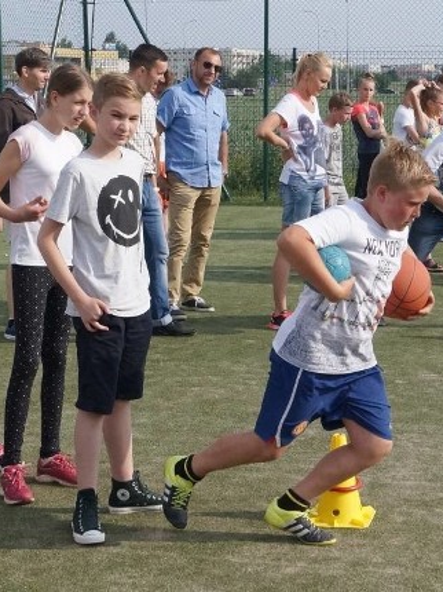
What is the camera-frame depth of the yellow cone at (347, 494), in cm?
534.4
